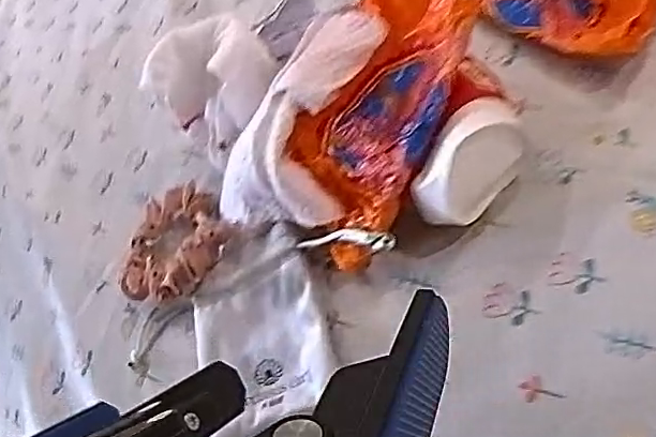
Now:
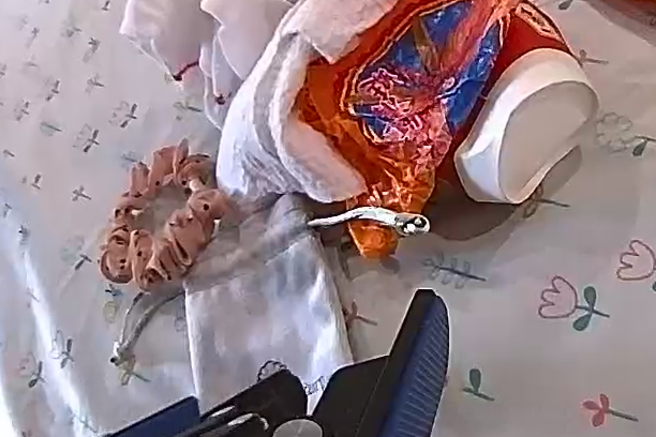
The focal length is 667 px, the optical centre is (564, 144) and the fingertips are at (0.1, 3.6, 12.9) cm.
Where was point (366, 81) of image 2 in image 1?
[342, 128]
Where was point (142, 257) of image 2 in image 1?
[157, 277]
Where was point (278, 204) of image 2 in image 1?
[272, 230]
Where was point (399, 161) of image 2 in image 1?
[369, 191]
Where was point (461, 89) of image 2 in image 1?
[416, 132]
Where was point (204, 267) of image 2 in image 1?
[210, 285]
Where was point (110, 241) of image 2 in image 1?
[129, 265]
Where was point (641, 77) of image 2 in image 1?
[570, 119]
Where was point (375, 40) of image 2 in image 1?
[350, 94]
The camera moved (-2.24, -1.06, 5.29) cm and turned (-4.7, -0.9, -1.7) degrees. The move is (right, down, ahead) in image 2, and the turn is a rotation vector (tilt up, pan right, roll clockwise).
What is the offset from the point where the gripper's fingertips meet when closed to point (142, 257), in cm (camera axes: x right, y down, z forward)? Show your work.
Match in image 1: (157, 277)
Lens distortion: too large to triangulate
Depth ~ 23.6 cm
Right of the camera ~ -17.8 cm
Down from the camera ~ 4.7 cm
Offset = (right, down, depth) - fingertips = (-17.8, 4.7, 23.6) - (0.1, 3.6, 12.9) = (-17.9, 1.1, 10.7) cm
Between the fingers? no
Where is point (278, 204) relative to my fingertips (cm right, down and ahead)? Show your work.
Match in image 1: (272, 230)
Lens distortion: too large to triangulate
Depth ~ 24.7 cm
Right of the camera ~ -11.4 cm
Down from the camera ~ 2.4 cm
Offset = (right, down, depth) - fingertips = (-11.4, 2.4, 24.7) - (0.1, 3.6, 12.9) = (-11.5, -1.2, 11.8) cm
Between the fingers? no
